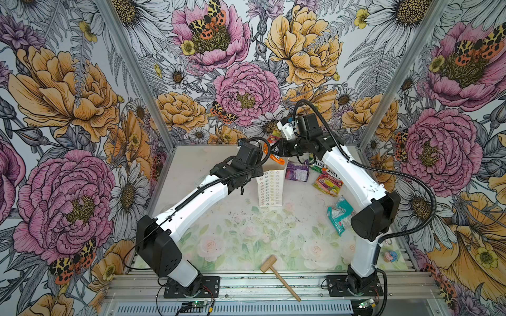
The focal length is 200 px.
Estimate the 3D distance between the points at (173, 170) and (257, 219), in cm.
56.2
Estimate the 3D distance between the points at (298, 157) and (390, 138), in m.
0.612
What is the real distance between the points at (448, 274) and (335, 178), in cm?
53.8
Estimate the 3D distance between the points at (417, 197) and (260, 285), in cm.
74.6
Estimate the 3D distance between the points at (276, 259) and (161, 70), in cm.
97.2
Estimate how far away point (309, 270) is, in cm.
80.4
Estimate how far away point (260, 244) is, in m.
0.862
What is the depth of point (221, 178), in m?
0.532
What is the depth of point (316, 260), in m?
0.817
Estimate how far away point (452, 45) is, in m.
0.697
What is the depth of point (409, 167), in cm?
89.9
